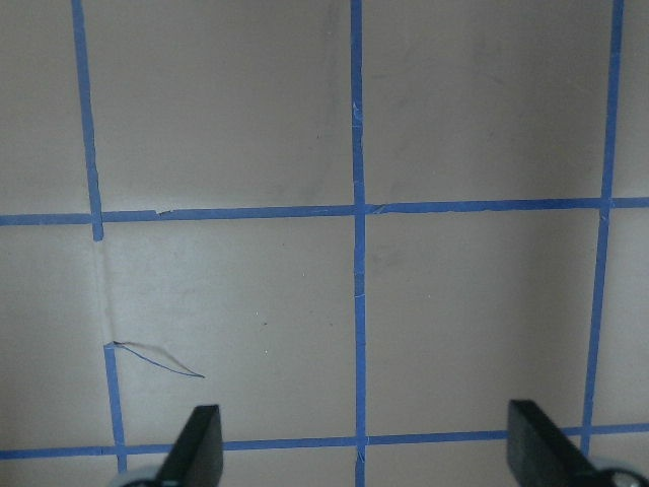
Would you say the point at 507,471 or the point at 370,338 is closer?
the point at 370,338

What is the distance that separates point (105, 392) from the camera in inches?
18.46

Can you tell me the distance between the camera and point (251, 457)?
1.606 feet

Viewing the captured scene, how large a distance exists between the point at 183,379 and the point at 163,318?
6.7cm

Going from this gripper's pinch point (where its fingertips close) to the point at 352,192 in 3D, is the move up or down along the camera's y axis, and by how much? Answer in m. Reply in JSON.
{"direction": "up", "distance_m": 0.107}

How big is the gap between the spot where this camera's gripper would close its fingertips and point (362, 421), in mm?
350

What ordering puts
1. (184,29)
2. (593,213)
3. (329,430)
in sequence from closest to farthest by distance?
(184,29), (593,213), (329,430)

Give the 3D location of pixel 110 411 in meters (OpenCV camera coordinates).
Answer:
(-0.217, 0.167, 0.472)

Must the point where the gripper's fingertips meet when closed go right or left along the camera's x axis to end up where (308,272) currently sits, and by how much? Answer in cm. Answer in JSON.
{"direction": "left", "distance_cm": 2.9}

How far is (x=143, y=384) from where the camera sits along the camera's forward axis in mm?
469

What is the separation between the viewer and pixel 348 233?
1.470 ft

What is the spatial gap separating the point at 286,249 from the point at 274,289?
0.04 metres

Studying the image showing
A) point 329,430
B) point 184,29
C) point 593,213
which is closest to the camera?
point 184,29

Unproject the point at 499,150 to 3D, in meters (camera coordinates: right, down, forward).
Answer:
(0.161, -0.088, 0.438)

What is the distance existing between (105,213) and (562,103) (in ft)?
1.42

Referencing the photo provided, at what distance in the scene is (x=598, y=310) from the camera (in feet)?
1.55

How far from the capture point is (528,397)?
0.49m

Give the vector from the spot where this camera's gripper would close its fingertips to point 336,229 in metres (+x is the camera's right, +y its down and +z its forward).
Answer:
(-0.002, -0.072, 0.286)

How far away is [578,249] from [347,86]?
0.27 m

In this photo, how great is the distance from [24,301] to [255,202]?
0.24 metres

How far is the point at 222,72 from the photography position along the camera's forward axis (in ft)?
1.36

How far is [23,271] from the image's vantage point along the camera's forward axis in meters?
0.44

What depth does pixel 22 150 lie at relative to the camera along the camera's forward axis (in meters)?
0.42

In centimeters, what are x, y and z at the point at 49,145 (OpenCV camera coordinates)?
(-24.9, -8.9, 42.2)

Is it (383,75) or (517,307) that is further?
(517,307)

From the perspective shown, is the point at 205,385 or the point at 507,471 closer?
the point at 205,385

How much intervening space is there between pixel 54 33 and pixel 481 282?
44.8 cm
